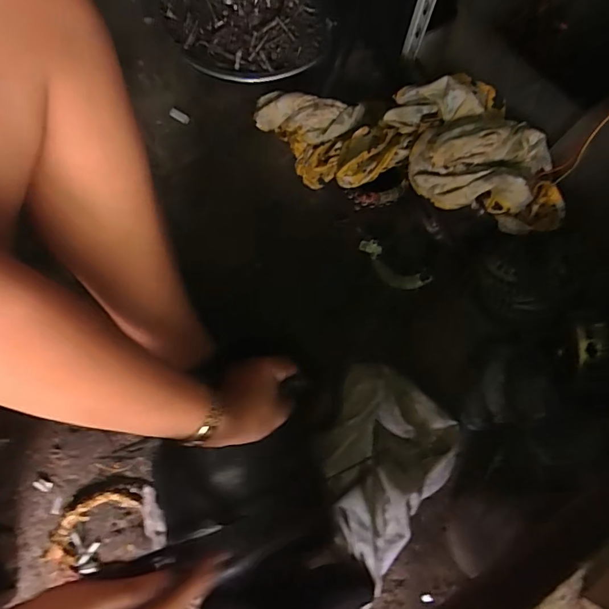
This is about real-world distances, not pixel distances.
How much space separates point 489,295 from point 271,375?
1.111 ft

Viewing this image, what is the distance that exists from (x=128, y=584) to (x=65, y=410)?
0.125m

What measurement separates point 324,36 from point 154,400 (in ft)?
1.859

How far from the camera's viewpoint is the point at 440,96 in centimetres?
54.8

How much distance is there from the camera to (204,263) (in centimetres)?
70.5

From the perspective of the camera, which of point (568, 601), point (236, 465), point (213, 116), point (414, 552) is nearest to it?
point (568, 601)

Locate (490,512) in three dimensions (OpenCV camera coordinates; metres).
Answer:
(0.216, 0.241, 0.519)

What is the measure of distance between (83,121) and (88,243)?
8.9cm

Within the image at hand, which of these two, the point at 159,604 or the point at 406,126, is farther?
the point at 406,126

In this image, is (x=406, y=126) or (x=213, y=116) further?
(x=213, y=116)

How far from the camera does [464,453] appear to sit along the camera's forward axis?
24.66 inches

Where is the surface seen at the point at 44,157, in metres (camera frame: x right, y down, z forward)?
(-0.180, -0.101, 0.309)

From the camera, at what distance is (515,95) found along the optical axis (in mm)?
541

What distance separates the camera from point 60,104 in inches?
11.53

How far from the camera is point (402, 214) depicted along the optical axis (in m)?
0.666

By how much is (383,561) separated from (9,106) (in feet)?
1.956

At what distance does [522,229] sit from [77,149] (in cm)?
50.7

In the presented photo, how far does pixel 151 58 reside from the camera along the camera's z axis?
73.0cm

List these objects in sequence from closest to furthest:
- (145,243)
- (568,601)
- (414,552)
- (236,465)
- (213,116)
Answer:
(568,601) < (145,243) < (236,465) < (414,552) < (213,116)

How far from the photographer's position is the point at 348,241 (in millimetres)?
689

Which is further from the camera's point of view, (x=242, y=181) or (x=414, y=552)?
(x=242, y=181)

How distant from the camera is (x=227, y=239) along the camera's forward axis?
71.4 cm

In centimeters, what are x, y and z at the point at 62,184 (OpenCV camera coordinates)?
(-17.3, -8.5, 31.9)
